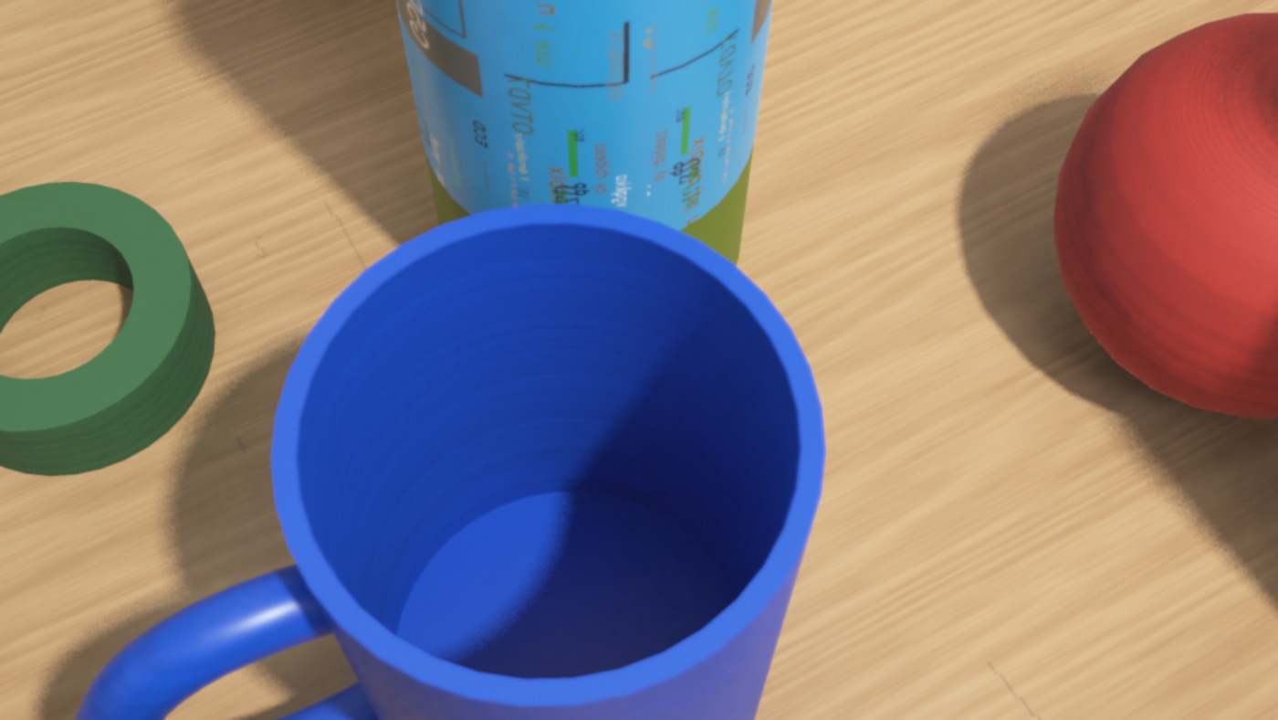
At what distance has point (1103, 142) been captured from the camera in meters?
0.257

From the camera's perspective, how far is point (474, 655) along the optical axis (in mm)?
259

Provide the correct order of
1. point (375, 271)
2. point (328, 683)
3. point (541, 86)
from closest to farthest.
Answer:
point (375, 271) → point (541, 86) → point (328, 683)

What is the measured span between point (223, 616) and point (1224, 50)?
18.2cm

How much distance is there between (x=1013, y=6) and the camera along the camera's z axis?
33.4 cm

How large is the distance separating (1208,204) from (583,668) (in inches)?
5.03

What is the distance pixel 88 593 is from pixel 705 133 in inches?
5.36

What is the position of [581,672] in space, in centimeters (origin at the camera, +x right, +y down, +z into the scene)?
(-1.0, 5.3, 25.7)

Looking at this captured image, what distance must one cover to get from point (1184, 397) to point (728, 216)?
86 millimetres

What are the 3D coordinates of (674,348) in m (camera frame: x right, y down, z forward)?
(0.005, -0.002, 0.216)

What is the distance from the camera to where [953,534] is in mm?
274

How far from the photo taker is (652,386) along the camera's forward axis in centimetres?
23.0

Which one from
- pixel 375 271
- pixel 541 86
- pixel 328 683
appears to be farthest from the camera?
pixel 328 683

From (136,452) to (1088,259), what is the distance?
176 millimetres

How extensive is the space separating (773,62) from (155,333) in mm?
142

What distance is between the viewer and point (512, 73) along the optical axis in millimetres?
216

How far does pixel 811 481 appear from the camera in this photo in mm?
179

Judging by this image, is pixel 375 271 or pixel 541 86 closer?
pixel 375 271

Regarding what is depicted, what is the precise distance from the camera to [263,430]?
28.3cm

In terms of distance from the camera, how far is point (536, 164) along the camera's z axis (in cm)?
23.4

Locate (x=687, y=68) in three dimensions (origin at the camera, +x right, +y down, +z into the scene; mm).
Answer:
(7, -42, 219)

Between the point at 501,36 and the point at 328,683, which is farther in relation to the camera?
the point at 328,683
